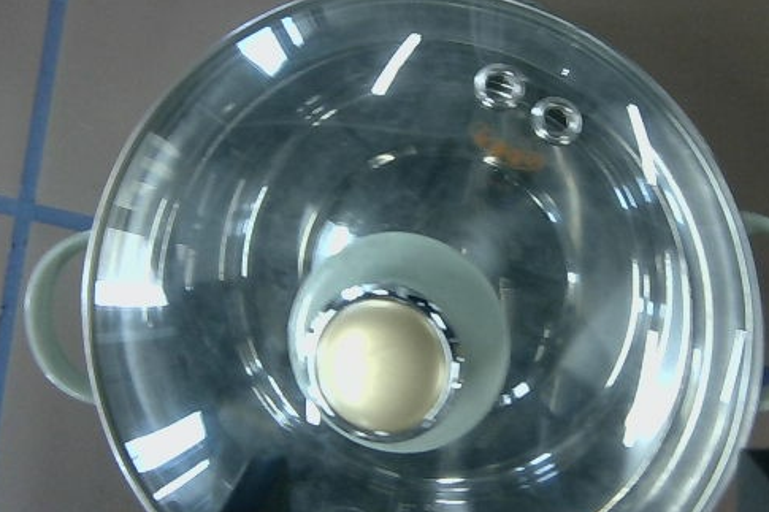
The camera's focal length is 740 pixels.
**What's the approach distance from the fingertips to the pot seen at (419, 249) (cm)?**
roughly 7.3 cm

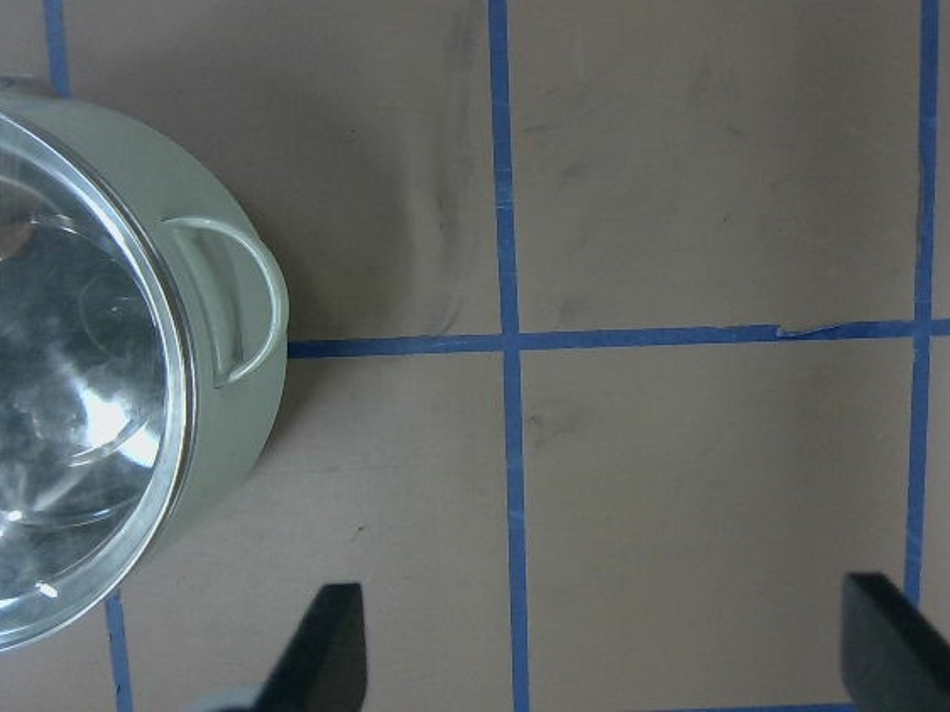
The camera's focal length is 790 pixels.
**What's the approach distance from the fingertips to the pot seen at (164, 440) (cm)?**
roughly 16.4 cm

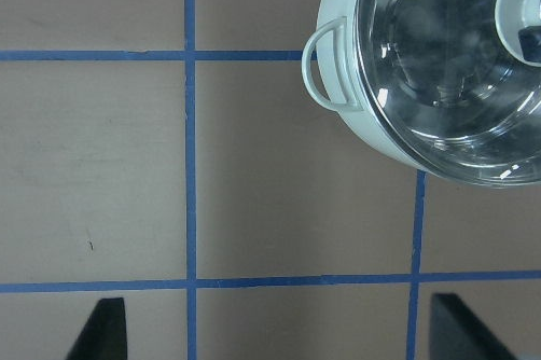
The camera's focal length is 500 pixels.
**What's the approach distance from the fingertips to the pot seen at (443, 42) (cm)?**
roughly 31.5 cm

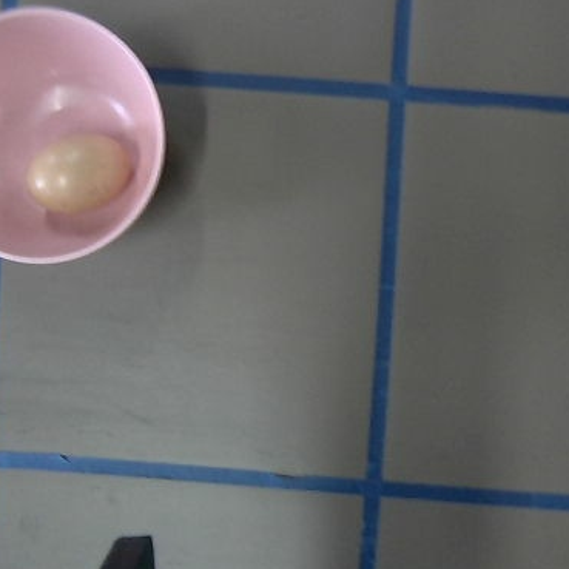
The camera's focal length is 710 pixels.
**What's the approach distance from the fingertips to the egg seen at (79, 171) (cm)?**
roughly 25.6 cm

